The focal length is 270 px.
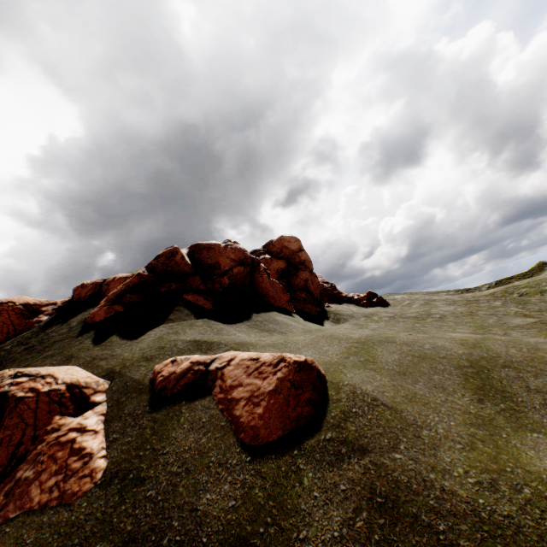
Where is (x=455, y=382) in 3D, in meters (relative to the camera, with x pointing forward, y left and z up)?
(7.70, -5.11, -3.07)

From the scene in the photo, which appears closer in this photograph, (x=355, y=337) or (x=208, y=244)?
(x=355, y=337)

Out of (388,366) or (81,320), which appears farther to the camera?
(81,320)

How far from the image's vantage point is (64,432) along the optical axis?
6676 millimetres

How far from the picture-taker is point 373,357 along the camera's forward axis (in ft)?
29.4

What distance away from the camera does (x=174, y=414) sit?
6.68m

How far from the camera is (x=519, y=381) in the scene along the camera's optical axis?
7844mm

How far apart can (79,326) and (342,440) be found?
14.0 meters

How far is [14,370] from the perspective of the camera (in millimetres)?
7906

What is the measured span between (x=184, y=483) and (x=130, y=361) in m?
5.33

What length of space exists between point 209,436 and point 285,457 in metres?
1.75

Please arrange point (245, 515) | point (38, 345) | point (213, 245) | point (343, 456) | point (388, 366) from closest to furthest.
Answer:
1. point (245, 515)
2. point (343, 456)
3. point (388, 366)
4. point (38, 345)
5. point (213, 245)

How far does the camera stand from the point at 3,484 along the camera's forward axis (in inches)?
232

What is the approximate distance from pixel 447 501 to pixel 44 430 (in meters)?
8.74

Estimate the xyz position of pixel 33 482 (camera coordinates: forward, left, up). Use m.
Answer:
(5.82, 5.11, -4.45)

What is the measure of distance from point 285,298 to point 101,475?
13.8m

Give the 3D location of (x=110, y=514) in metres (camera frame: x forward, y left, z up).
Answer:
(4.89, 2.91, -4.31)

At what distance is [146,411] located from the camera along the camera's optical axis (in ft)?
23.0

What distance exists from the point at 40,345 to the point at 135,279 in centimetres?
520

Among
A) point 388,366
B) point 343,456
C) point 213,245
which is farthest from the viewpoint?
point 213,245

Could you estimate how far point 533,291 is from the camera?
34312 mm

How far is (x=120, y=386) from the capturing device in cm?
810

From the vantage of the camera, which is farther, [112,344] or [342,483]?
[112,344]
